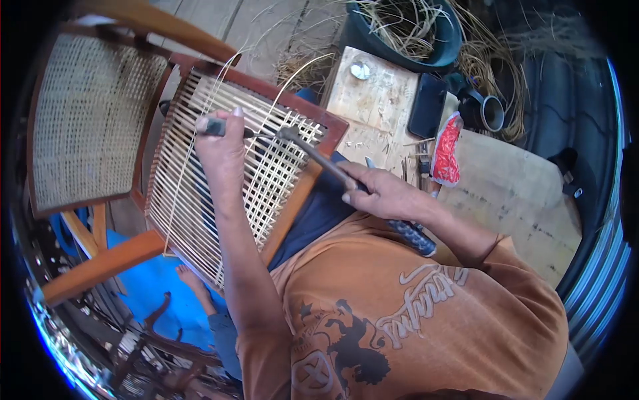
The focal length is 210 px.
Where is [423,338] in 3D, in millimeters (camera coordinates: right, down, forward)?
(96, 139, 144)

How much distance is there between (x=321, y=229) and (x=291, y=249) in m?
0.07

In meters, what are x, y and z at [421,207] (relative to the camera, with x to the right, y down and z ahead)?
(0.123, 0.016, 0.239)

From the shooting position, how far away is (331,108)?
1.359ft

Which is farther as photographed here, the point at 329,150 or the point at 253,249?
the point at 329,150

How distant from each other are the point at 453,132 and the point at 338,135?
31.0cm

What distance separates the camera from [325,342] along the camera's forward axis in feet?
0.63

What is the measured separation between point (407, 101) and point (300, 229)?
1.211 ft

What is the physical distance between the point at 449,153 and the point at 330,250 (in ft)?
1.17

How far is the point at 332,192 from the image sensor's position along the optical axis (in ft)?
1.19

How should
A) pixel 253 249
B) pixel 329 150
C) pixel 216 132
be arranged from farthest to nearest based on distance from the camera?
pixel 329 150 → pixel 253 249 → pixel 216 132

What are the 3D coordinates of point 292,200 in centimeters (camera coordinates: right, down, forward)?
(-5.4, 1.1, 35.6)

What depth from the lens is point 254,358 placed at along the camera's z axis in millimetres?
197

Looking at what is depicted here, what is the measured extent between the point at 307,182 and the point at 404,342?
0.911 feet

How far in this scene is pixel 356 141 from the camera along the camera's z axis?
44.0cm

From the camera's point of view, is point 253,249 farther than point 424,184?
No

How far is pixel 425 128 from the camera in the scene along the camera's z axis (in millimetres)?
423

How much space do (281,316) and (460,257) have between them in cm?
30.4

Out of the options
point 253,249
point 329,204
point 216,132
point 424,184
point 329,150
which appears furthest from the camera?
point 424,184

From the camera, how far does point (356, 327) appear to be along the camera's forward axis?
0.20 metres

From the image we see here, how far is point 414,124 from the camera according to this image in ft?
1.37

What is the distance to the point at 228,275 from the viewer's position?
0.818ft
